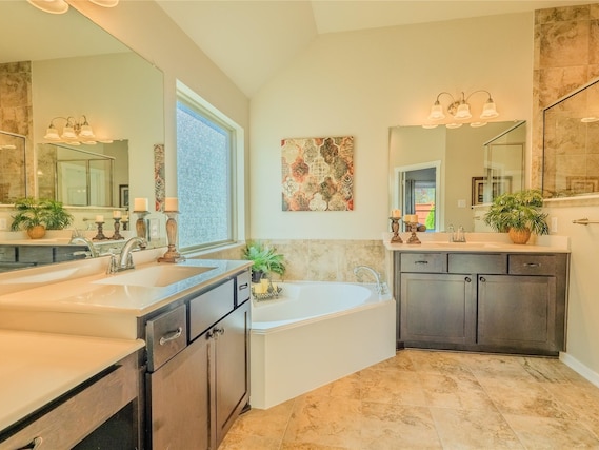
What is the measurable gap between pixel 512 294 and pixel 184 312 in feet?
8.07

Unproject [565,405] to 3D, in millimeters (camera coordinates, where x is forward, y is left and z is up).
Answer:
(1768, -1626, -1097)

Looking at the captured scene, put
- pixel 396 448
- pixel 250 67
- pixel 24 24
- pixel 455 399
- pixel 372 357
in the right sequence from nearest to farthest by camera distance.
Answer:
pixel 24 24 → pixel 396 448 → pixel 455 399 → pixel 372 357 → pixel 250 67

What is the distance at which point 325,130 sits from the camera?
10.4 feet

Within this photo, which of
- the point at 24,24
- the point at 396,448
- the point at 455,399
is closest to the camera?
the point at 24,24

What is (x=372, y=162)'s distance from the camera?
122 inches

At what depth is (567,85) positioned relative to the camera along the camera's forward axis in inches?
106

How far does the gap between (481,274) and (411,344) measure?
0.82 metres

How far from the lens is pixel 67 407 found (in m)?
0.68

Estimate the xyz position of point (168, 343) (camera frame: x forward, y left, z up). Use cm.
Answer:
(103, 44, -40)

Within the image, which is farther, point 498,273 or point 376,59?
point 376,59

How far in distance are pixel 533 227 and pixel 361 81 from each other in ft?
7.00

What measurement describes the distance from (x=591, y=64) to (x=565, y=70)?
0.64 feet

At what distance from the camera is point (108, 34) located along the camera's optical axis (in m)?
1.53

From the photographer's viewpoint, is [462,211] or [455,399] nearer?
[455,399]

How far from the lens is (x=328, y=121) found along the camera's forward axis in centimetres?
316

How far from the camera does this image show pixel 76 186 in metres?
1.39

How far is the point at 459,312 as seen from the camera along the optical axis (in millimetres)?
2416

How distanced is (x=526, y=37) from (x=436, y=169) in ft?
4.79

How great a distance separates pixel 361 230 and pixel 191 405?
2.34 meters

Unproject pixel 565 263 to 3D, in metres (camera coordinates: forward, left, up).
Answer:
(2.28, -2.10, -0.31)

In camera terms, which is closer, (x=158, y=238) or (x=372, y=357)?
(x=158, y=238)

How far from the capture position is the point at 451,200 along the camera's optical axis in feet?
9.56
